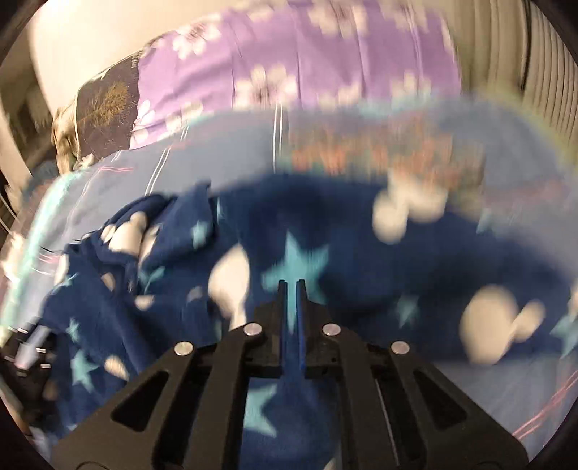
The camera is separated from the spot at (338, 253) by 16 centimetres.
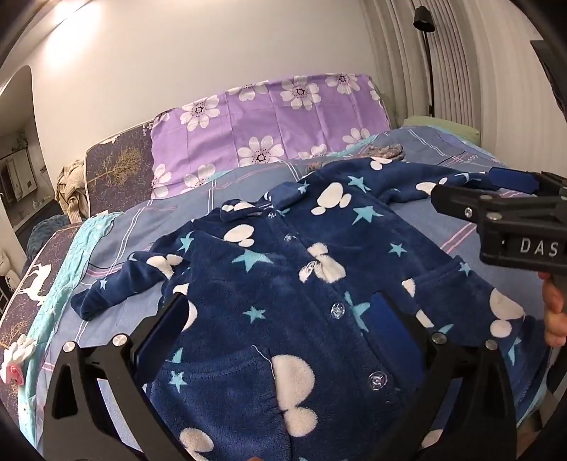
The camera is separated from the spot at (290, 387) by 15 centimetres.
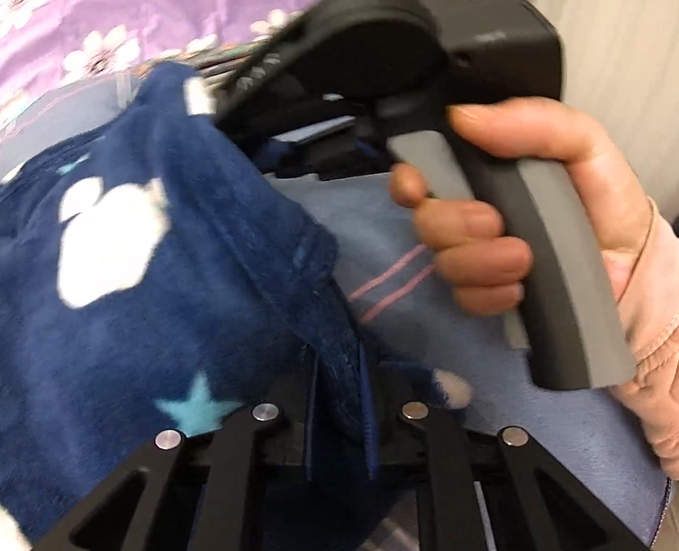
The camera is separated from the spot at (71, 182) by 13 centimetres.
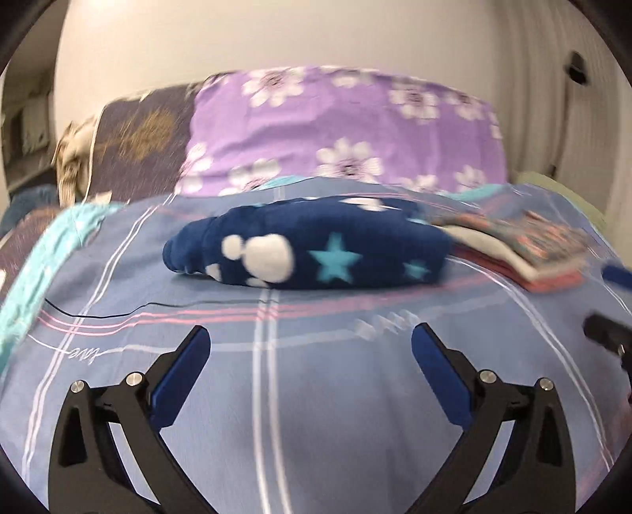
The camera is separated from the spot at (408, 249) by 28 centimetres.
